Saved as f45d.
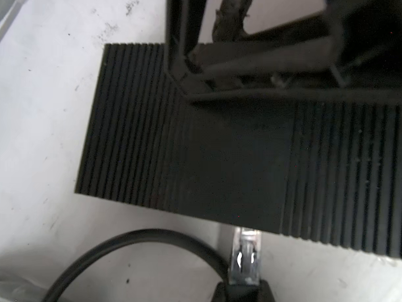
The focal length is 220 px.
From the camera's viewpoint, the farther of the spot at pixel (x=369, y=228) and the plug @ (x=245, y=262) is the plug @ (x=245, y=262).
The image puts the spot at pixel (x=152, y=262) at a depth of 111mm.
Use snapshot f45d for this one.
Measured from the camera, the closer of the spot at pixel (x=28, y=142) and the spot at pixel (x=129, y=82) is the spot at pixel (x=129, y=82).
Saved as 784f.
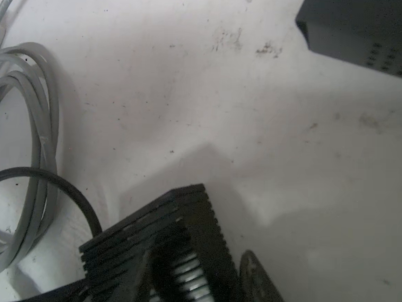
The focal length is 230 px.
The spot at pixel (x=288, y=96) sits 105mm from the camera.
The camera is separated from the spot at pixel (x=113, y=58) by 160mm.
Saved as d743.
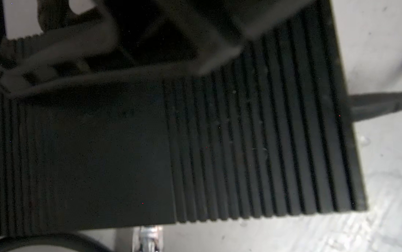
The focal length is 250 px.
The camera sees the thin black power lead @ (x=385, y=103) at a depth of 90mm.
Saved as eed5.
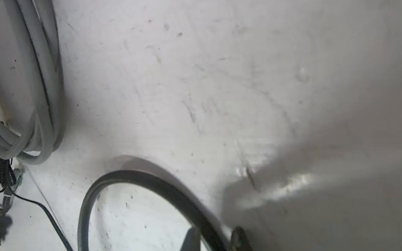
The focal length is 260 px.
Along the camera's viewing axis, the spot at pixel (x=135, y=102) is 115mm out.
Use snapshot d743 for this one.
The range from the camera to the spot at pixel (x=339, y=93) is 77mm.
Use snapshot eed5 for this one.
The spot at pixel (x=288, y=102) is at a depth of 71mm.
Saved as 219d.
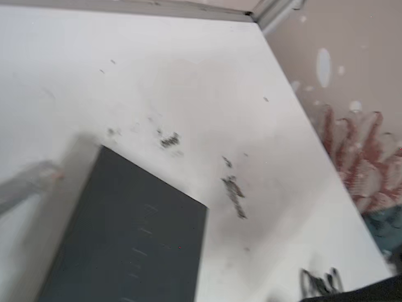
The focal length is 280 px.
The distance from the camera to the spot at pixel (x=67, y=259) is 149mm.
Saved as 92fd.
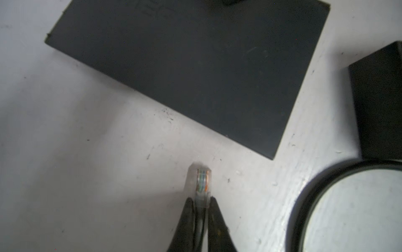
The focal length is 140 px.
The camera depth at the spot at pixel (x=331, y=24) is 116mm.
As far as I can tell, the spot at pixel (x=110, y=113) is 109mm from the camera.
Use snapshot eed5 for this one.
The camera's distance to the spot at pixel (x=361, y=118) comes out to 60mm.
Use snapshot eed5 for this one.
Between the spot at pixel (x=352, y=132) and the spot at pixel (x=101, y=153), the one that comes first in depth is the spot at pixel (x=352, y=132).
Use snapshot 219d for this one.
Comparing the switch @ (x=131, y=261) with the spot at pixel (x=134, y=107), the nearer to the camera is the switch @ (x=131, y=261).
